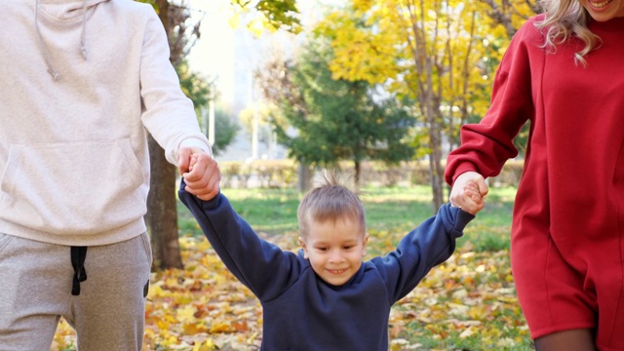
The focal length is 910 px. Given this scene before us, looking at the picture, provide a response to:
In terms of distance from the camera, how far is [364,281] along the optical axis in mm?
2949

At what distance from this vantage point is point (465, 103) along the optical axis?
426 inches

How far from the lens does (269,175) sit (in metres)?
31.7

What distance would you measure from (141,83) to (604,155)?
1473 mm

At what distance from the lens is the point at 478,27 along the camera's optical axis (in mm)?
10805

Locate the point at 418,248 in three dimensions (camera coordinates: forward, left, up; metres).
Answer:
(3.09, -0.36, -0.25)

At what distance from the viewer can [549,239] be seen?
8.76 feet

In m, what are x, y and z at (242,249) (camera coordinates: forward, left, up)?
(2.83, 0.22, -0.23)

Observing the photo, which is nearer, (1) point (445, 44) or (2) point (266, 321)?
(2) point (266, 321)

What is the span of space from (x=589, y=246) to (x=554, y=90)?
47 cm

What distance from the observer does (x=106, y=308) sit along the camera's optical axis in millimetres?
2953

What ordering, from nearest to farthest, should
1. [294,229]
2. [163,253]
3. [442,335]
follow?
[442,335] → [163,253] → [294,229]

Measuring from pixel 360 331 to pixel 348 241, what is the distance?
294 mm

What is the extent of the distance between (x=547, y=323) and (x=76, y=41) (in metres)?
1.70

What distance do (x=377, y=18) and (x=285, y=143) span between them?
15630 millimetres

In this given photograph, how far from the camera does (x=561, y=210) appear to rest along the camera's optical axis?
262 cm

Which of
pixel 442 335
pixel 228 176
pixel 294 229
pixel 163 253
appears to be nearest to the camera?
pixel 442 335

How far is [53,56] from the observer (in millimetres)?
2893

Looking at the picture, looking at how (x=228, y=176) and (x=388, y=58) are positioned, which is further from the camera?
(x=228, y=176)

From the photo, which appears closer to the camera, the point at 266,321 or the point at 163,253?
the point at 266,321

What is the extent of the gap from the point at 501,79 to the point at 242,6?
3.97 metres

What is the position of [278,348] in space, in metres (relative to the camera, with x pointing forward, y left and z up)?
(2.89, 0.11, -0.55)

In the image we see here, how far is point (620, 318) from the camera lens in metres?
2.54
